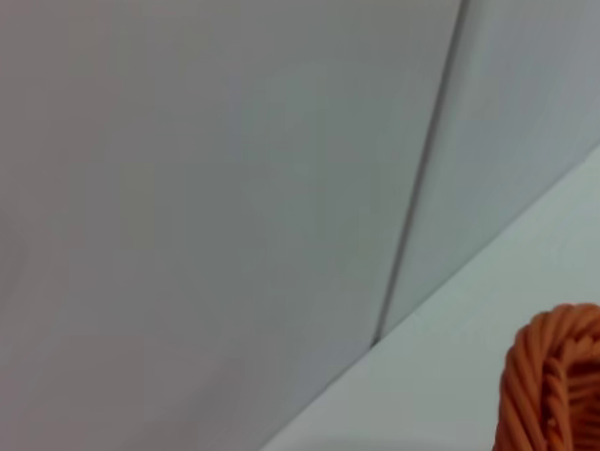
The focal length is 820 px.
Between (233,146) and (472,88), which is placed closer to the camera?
(233,146)

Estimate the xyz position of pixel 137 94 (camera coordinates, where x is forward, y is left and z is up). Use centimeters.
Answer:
(17.2, 3.4, 2.7)

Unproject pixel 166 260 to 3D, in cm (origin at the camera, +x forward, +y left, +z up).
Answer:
(21.5, 3.5, -0.9)

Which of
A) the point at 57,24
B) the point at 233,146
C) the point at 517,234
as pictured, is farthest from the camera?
the point at 517,234

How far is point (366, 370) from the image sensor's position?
381 mm

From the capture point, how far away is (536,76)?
35.3cm

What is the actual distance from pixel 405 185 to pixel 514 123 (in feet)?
0.27

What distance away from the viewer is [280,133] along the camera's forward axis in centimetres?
22.3

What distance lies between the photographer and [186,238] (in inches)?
8.53

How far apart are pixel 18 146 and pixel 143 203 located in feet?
0.14

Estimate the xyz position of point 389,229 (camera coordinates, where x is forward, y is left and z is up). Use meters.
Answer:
(0.323, -0.035, -0.002)

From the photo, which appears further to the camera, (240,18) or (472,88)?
(472,88)

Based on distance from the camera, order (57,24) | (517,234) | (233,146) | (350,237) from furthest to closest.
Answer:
(517,234) > (350,237) > (233,146) > (57,24)

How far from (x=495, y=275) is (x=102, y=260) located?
0.893ft

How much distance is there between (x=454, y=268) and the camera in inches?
16.41

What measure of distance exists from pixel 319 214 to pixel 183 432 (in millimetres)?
89

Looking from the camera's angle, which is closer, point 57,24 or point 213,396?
point 57,24

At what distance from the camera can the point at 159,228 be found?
20.4 centimetres

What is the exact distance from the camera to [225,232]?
9.04 inches

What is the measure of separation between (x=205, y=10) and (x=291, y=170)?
7.2cm

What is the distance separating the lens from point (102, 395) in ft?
0.75

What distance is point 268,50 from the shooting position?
0.653 feet

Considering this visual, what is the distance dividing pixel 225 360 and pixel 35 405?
0.263 ft
